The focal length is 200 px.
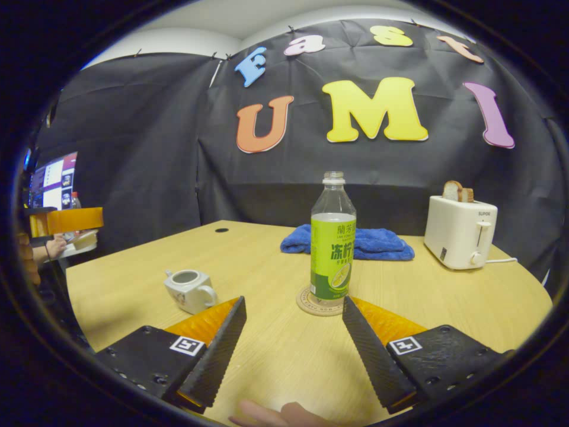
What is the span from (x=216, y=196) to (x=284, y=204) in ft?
1.61

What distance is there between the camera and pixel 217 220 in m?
1.07

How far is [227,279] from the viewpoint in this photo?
0.36 metres

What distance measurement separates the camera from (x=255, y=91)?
2.783ft

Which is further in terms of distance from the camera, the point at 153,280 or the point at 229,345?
the point at 153,280

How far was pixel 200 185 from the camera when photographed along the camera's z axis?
111.3cm

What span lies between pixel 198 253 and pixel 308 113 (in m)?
0.71

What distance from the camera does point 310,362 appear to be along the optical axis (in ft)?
0.48

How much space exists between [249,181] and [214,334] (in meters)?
0.86

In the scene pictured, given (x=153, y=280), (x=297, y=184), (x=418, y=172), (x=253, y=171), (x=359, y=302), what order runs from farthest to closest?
1. (x=253, y=171)
2. (x=297, y=184)
3. (x=418, y=172)
4. (x=153, y=280)
5. (x=359, y=302)

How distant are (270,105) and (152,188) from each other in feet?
2.67

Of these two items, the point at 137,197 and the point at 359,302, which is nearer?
the point at 359,302

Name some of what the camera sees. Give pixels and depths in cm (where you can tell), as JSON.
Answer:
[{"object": "round coaster", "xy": [316, 305], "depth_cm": 25.8}, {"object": "white toaster", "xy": [460, 232]}, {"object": "blue towel", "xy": [366, 244], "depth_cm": 42.9}, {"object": "water bottle", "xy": [332, 249]}, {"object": "wooden table", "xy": [271, 356], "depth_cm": 15.9}, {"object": "white teapot", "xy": [188, 289], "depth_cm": 22.0}]

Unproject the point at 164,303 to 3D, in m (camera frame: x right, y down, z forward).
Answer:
(-0.218, 0.178, 0.250)

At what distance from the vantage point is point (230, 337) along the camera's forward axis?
3.56 inches

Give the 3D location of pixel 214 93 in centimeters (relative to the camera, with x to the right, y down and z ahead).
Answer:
(-52.7, -98.7, 104.4)

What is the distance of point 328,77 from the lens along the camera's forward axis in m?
0.60

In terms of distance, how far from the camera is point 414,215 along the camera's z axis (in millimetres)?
499
